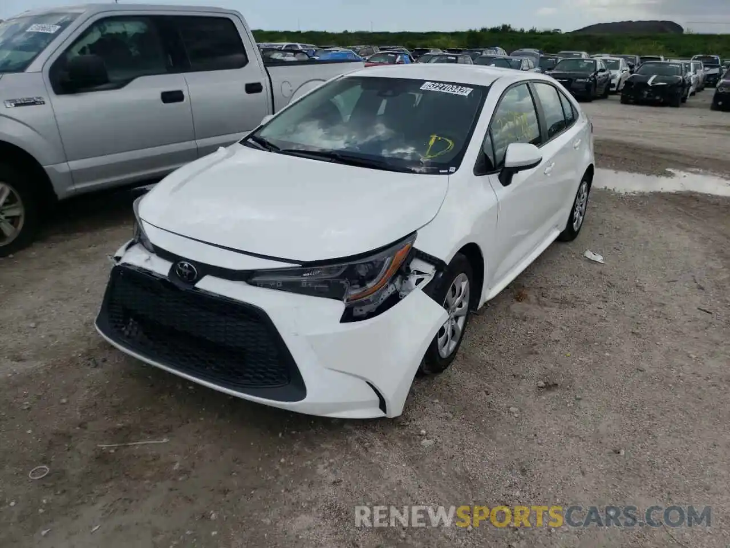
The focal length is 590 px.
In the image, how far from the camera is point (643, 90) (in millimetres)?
20219

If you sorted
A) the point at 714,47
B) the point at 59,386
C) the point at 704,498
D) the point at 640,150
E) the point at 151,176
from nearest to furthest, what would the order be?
the point at 704,498, the point at 59,386, the point at 151,176, the point at 640,150, the point at 714,47

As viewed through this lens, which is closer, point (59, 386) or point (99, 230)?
point (59, 386)

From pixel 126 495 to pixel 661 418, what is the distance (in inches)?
108

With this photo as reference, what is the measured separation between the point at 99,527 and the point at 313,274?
1.35 metres

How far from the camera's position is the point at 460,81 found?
155 inches

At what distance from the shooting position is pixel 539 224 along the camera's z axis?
4.51 meters

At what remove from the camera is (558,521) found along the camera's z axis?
99.2 inches

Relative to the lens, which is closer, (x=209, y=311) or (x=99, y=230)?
(x=209, y=311)

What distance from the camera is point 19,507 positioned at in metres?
2.45

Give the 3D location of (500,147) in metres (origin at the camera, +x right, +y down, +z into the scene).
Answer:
(0.86, -0.81, 3.75)

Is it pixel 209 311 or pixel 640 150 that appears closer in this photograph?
pixel 209 311

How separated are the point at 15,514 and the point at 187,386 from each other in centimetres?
102

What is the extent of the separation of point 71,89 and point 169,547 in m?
4.03

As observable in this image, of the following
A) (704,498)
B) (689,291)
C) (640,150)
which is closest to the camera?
(704,498)

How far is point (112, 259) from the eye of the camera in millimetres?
3146

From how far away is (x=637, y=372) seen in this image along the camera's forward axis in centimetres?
363

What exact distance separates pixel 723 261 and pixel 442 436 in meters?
3.88

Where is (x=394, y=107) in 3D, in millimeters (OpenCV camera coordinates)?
(194, -1102, 3883)

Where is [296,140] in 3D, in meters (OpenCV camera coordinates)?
(-0.45, -0.88, 3.85)

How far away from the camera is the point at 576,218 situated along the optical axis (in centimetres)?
570

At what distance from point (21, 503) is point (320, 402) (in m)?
1.31

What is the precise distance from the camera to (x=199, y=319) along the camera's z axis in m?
2.71
